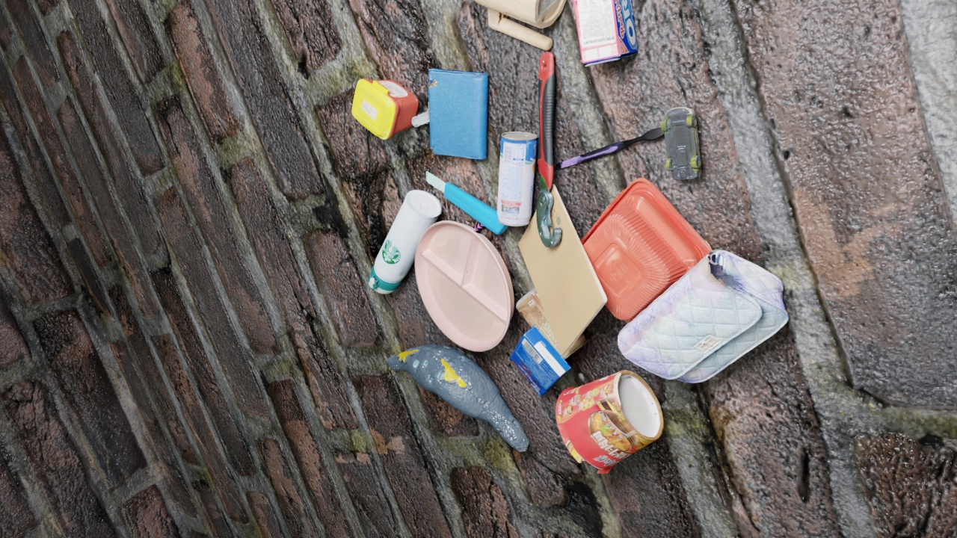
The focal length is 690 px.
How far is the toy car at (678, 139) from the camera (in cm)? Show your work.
Opposite edges: (677, 107), (684, 180)
True span: about 9.2 cm
Apparent span = sqrt((684 - 677)^2 + (180 - 107)^2) = 73 px
Distance from the camera = focal length * true span / apparent span = 690 * 9.2 / 73 = 87.0 cm
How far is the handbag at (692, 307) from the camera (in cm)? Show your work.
Opposite edges: (650, 372), (768, 271)
True span: about 19.8 cm
Apparent span = sqrt((768 - 650)^2 + (372 - 271)^2) = 155 px
Distance from the camera = focal length * true span / apparent span = 690 * 19.8 / 155 = 88.1 cm
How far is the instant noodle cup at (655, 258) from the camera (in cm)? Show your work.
Opposite edges: (606, 306), (695, 229)
True span: about 16.2 cm
Apparent span = sqrt((695 - 606)^2 + (306 - 229)^2) = 118 px
Distance from the camera = focal length * true span / apparent span = 690 * 16.2 / 118 = 94.7 cm
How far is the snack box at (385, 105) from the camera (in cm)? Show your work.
Opposite edges: (351, 108), (417, 108)
True span: about 11.0 cm
Apparent span = 417 - 351 = 66 px
Distance from the camera = focal length * true span / apparent span = 690 * 11.0 / 66 = 115.0 cm
